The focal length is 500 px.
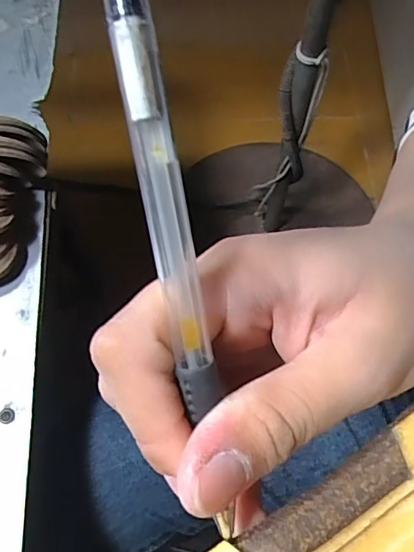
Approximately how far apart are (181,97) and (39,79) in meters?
0.701

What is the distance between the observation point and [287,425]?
4.61 inches

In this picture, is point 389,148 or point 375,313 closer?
point 375,313

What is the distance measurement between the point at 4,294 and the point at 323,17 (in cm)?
42.0

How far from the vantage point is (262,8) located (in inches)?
57.06

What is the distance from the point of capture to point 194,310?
0.395 ft

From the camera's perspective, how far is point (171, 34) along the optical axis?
133.5cm

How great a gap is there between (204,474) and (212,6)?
141.0cm

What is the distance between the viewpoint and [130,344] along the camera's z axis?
0.374 feet

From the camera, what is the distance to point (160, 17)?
4.036 ft

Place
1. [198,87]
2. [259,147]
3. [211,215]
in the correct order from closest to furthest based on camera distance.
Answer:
[211,215], [259,147], [198,87]

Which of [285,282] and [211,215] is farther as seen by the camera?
[211,215]

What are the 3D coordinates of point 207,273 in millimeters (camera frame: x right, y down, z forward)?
(0, -1, 126)

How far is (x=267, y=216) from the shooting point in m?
0.952

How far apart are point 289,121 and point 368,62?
0.557 m

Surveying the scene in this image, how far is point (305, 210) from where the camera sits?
96.0cm

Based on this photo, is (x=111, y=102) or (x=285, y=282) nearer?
(x=285, y=282)

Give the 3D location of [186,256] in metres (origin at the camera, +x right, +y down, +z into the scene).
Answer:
(-0.005, -0.005, 0.120)

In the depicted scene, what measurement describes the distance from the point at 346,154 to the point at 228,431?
1039 mm

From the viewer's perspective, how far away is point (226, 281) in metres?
0.126

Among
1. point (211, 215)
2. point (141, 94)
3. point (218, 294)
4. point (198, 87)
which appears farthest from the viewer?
point (198, 87)

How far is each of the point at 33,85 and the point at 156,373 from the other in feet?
1.457

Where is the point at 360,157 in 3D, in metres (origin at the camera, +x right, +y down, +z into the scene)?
(0.326, -0.250, 1.071)
